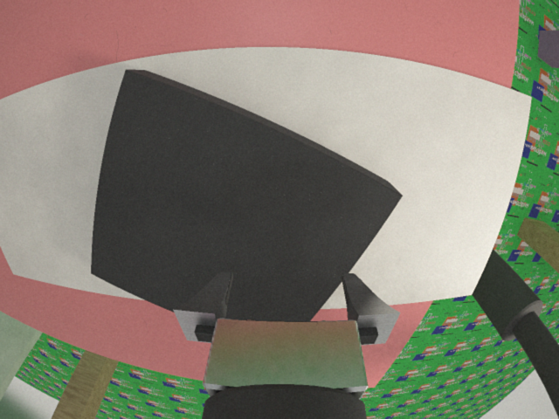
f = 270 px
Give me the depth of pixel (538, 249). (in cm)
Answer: 109.4 cm.
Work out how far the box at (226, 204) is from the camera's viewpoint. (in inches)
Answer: 7.2 in.
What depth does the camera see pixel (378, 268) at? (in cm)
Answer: 24.7 cm.
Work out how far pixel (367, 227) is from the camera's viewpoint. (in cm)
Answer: 19.1 cm.
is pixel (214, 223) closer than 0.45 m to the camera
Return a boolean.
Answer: True
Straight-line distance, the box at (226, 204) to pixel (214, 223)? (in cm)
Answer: 1.7 cm.
